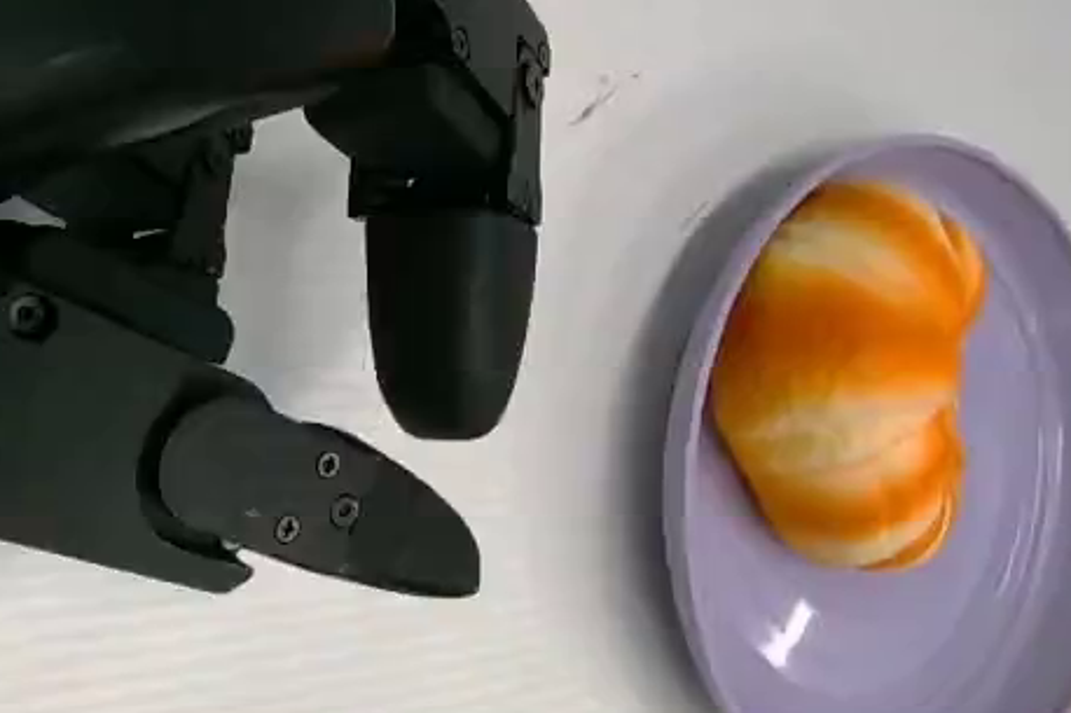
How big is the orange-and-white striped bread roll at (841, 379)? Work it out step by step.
Actual span ≈ 10.1 cm
Edges: (821, 563), (864, 184)
Apparent span = √((864 − 821)² + (563 − 184)²) = 381 px
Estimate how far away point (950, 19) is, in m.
0.30
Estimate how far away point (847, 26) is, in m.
0.28
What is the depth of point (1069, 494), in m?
0.31
